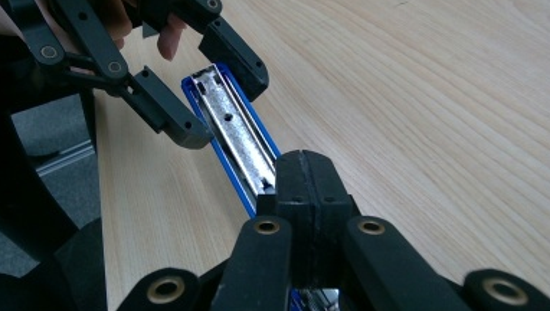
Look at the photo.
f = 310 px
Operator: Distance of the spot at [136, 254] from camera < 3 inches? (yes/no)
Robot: no
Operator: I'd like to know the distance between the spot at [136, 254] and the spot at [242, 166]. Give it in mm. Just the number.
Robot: 90
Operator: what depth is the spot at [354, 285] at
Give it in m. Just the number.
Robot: 0.066
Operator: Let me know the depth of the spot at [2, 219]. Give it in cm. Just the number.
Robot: 34.3
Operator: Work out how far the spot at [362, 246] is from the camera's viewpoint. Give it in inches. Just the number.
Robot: 2.5
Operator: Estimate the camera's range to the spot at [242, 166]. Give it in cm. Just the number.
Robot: 13.9
